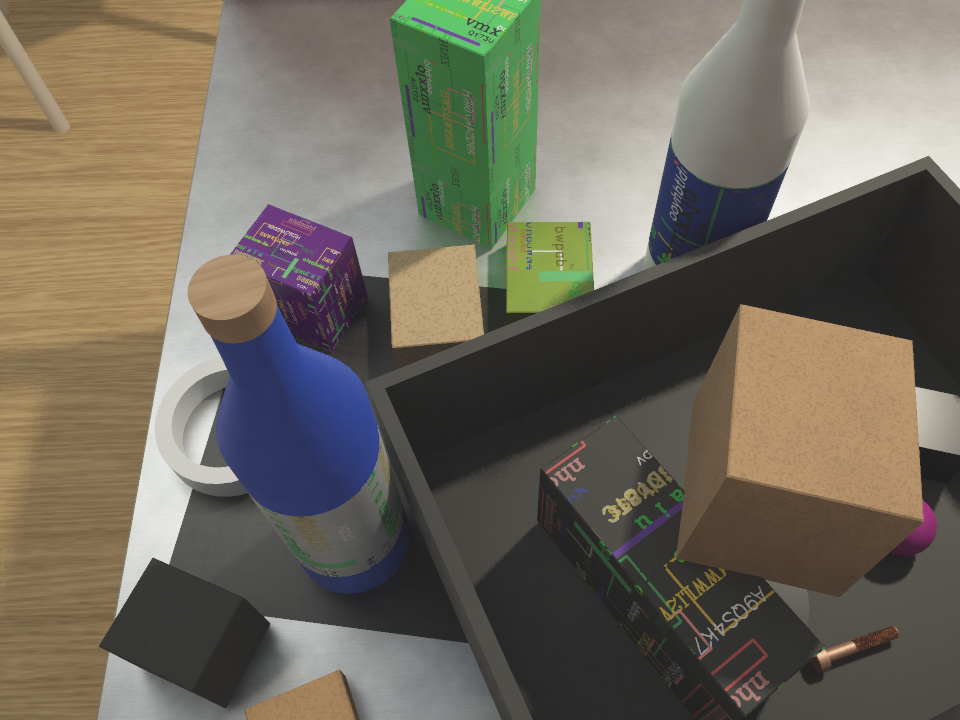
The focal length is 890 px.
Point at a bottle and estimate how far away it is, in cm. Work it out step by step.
Pixel: (300, 435)
Endpoints: (230, 468), (357, 377)
Size in pixels = √((357 - 230)² + (468 - 377)²) = 156 px
Physical size ≈ 7.4 cm
Distance = focal length × physical size / size in pixels = 890 × 7.4 / 156 = 42.2 cm
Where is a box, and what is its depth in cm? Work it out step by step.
Pixel: (187, 632)
Endpoints: (126, 600), (250, 661)
Size in pixels = √((250 - 126)² + (661 - 600)²) = 138 px
Physical size ≈ 8.6 cm
Distance = focal length × physical size / size in pixels = 890 × 8.6 / 138 = 55.5 cm
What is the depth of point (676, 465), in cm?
61.3
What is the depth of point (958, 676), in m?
0.540
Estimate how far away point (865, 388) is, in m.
0.436
